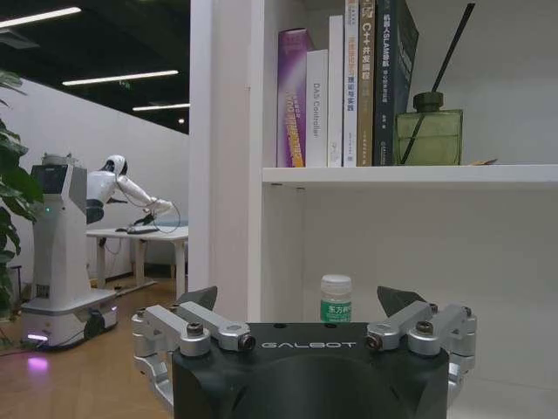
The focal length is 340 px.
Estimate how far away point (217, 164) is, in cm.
72.3
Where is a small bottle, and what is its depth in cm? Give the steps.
Pixel: (336, 287)
Edge pixels: (322, 298), (350, 298)
Apparent size = 350 - 322 = 28 px
Actual size ≈ 3.7 cm
Depth = focal length · actual size / apparent size = 340 · 3.7 / 28 = 44.9 cm
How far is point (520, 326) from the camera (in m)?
0.56
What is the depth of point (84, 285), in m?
2.43
